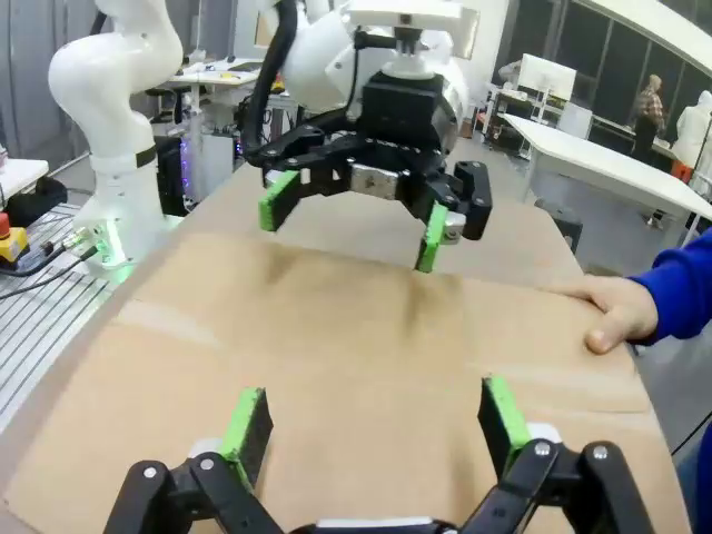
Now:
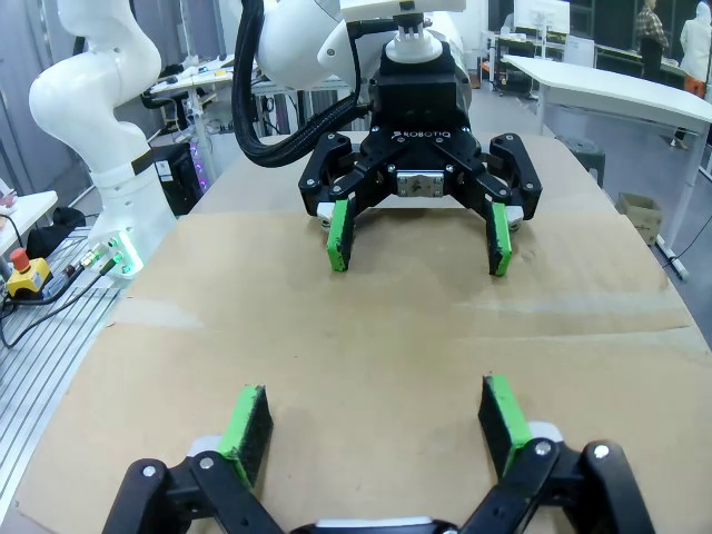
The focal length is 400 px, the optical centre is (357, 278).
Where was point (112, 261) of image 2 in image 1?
[94, 249]
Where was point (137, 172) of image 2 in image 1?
[139, 165]
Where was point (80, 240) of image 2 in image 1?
[62, 218]
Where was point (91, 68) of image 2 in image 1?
[116, 50]
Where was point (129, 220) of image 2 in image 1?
[119, 211]
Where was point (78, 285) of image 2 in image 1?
[55, 264]
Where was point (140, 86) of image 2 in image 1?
[160, 77]
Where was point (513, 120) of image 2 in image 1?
[496, 173]
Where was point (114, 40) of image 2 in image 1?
[142, 25]
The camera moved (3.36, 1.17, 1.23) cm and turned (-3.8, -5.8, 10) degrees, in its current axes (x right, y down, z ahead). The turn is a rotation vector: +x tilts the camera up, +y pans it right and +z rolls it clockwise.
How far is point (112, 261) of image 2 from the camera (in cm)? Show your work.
Match in image 1: (94, 249)
Lens distortion: too large to triangulate
Estimated depth ≈ 59.7 cm
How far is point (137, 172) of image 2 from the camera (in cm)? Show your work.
Match in image 1: (139, 165)
Lens distortion: too large to triangulate
Estimated depth ≈ 54.7 cm
